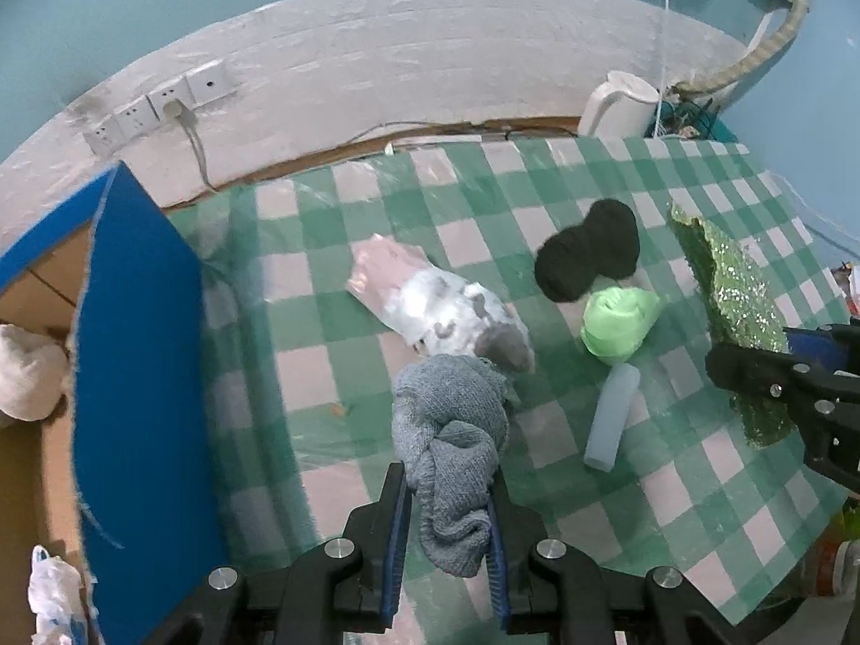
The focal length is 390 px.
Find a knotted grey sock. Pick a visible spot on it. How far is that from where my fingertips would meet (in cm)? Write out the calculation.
Where the fingertips would meet: pixel (440, 475), depth ≈ 13.1 cm
Knotted grey sock: pixel (448, 423), depth ≈ 11.4 cm
Forward = object depth − fingertip depth = 11.4 − 13.1 = -1.7 cm
Right of the fingertips ≈ 0.3 cm
Down from the fingertips ≈ -2.0 cm
Total distance = √(forward² + right² + down²) = √((-1.7)² + 0.3² + (-2.0)²) = 2.6 cm
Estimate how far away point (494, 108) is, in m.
0.749
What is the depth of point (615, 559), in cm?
19.2
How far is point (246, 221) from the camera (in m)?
0.234
